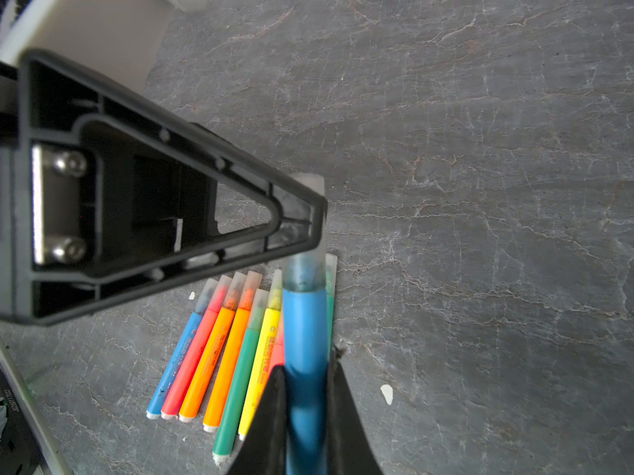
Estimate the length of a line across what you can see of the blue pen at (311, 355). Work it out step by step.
Real size: about 1.4 cm
Endpoints: (285, 356), (328, 355)
Size in the image = sqrt((328 - 285)^2 + (356 - 355)^2) = 43 px
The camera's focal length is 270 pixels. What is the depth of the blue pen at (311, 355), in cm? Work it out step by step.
Depth = focal length * real size / size in the image = 270 * 1.4 / 43 = 8.8 cm
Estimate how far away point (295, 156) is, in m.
0.320
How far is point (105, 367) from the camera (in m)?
0.314
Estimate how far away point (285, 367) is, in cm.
8.7
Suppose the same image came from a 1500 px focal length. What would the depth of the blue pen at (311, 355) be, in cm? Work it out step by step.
Depth = focal length * real size / size in the image = 1500 * 1.4 / 43 = 48.8 cm
